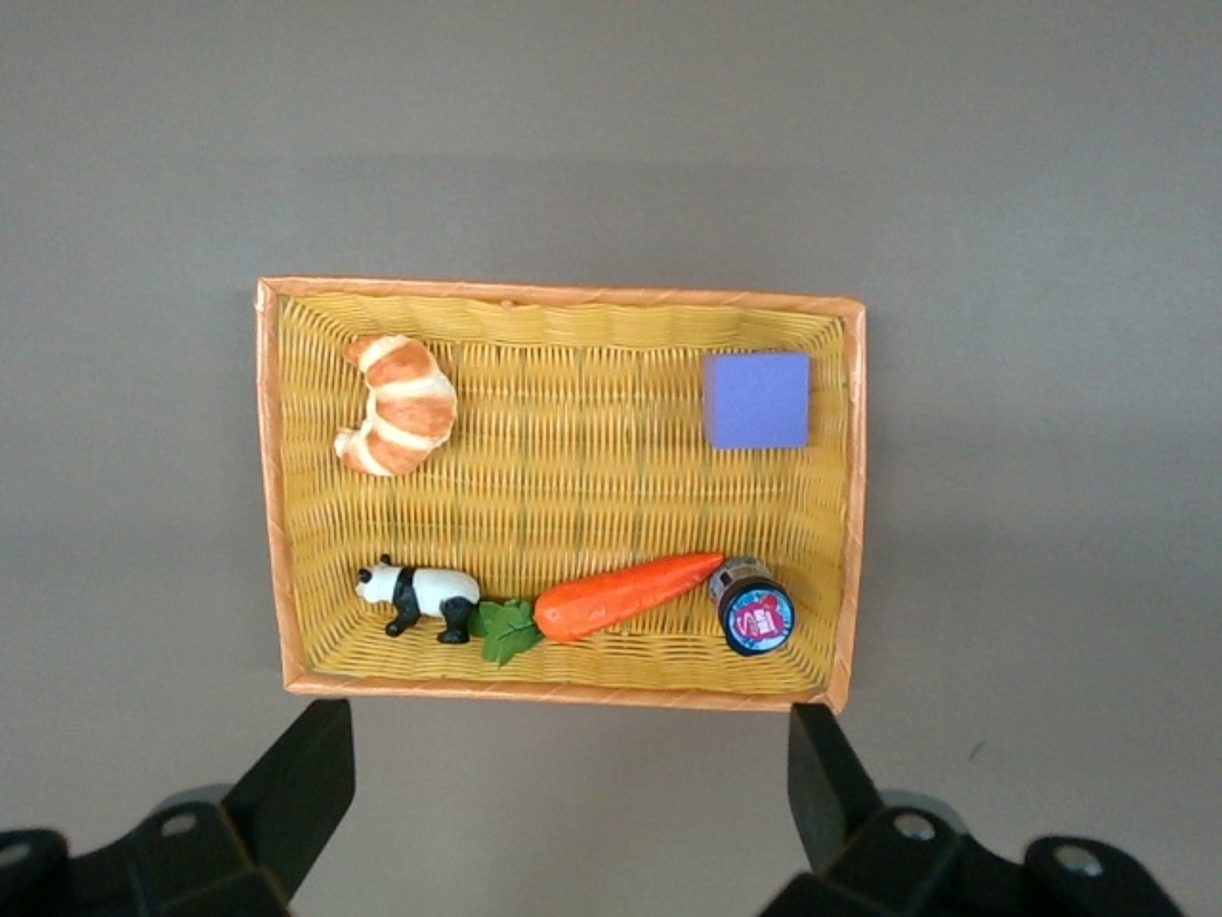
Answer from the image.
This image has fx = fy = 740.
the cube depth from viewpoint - 47.8 cm
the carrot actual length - 14.3 cm
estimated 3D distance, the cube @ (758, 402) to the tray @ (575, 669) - 23.0 cm
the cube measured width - 6.9 cm
